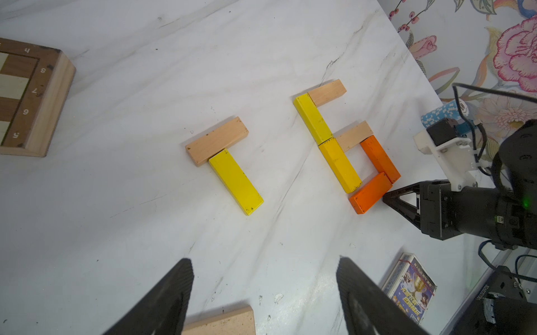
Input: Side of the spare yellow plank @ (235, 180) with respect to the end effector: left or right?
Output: Left.
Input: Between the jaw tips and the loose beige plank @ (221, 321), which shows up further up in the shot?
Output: The jaw tips.
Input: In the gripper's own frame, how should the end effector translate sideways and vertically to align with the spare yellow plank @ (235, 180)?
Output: Left: 1.6 inches, down: 1.9 inches.
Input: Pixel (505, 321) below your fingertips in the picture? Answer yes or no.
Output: Yes.
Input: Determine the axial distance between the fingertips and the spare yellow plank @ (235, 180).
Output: Approx. 6.3 inches.
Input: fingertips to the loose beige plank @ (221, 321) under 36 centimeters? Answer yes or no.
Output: yes
